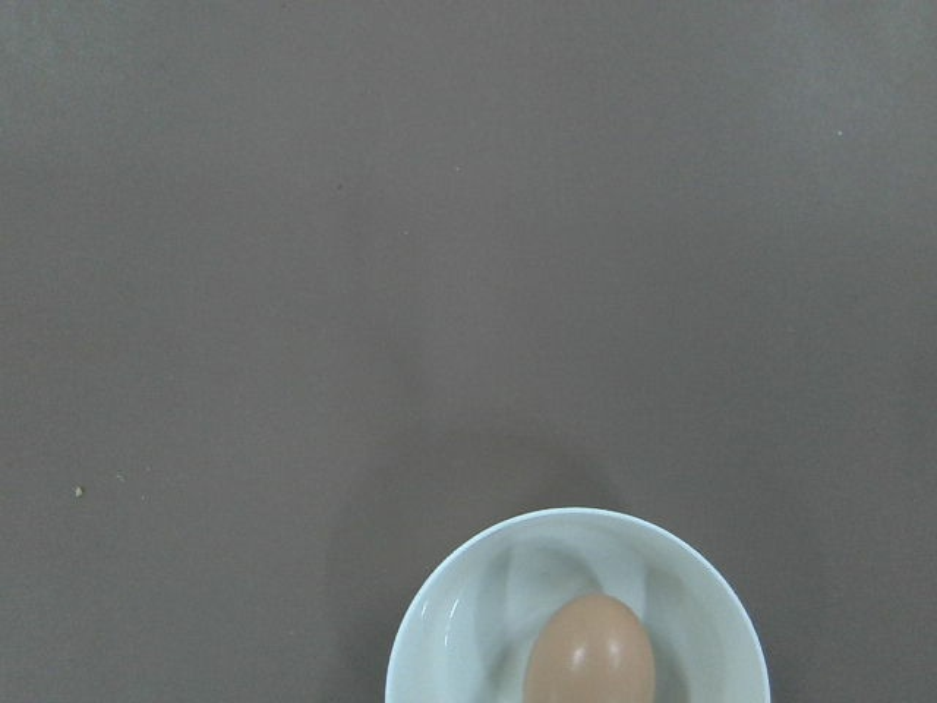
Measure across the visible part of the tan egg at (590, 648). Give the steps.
True span ≈ 4.0 cm
Edges: (533, 648), (650, 648)
Span in the image = 650 - 533 = 117 px
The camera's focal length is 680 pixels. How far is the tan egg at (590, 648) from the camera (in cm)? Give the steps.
Distance = focal length · true span / span in the image = 680 · 4.0 / 117 = 23.2 cm
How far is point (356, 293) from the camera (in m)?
0.27
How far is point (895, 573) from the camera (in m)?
0.26
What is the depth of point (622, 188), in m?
0.28
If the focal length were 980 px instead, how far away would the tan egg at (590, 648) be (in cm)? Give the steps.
Distance = focal length · true span / span in the image = 980 · 4.0 / 117 = 33.5 cm
